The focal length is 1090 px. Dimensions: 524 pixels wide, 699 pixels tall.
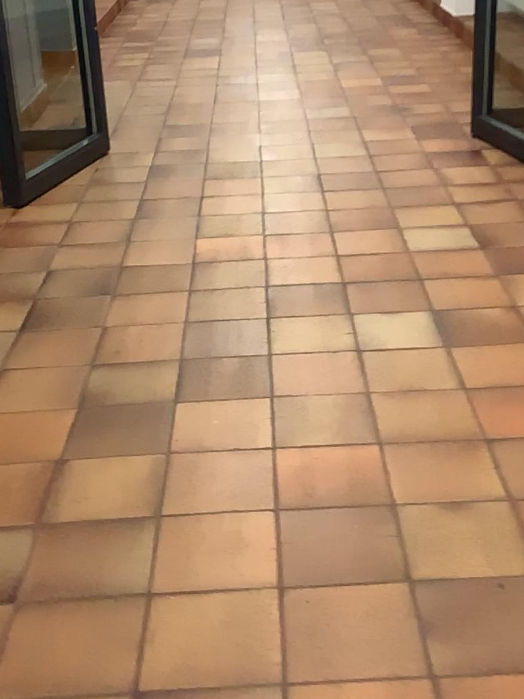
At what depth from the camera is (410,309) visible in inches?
127

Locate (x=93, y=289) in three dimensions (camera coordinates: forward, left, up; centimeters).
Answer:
(347, 54, 19)

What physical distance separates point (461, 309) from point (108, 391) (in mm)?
1078

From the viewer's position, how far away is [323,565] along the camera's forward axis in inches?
84.8

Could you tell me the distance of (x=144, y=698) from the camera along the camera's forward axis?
72.6 inches

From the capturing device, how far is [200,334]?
3.11m

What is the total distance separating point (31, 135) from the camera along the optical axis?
14.7 feet

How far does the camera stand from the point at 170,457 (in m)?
2.53

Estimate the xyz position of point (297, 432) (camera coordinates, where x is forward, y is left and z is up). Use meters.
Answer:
(2.61, -0.09, -0.20)

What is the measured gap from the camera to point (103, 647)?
196 cm

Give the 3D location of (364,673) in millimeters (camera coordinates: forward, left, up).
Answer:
(1873, -173, -542)

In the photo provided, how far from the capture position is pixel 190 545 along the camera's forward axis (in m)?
2.23

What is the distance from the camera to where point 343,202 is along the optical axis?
161 inches
